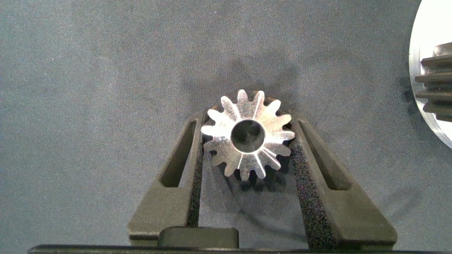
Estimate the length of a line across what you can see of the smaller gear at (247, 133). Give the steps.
Physical span: about 3.8 cm
Edges: (241, 89), (253, 170)
Apparent span = sqrt((253 - 241)^2 + (170 - 89)^2) = 82 px
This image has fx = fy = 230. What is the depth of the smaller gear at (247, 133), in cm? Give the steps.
Depth = focal length * physical span / apparent span = 230 * 3.8 / 82 = 10.7 cm
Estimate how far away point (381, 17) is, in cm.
11.6
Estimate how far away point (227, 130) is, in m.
0.11
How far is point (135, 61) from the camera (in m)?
0.12
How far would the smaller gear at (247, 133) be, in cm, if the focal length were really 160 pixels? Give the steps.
Depth = focal length * physical span / apparent span = 160 * 3.8 / 82 = 7.4 cm
